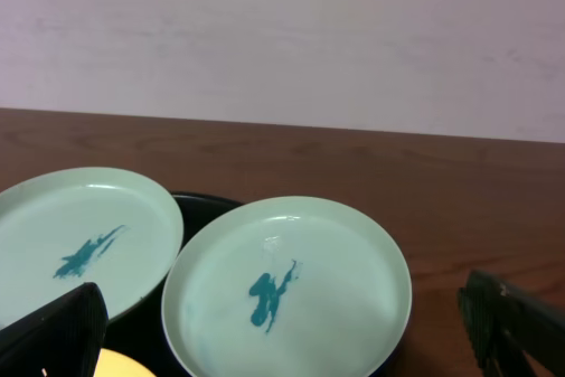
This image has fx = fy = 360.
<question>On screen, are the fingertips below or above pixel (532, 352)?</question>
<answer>above</answer>
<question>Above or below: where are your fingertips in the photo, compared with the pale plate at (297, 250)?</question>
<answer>below</answer>
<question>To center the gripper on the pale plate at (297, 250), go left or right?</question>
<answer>right</answer>
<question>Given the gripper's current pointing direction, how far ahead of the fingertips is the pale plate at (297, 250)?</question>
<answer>about 18.5 cm</answer>
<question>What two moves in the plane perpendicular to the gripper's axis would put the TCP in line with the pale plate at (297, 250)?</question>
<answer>right 1.9 cm and down 11.8 cm</answer>
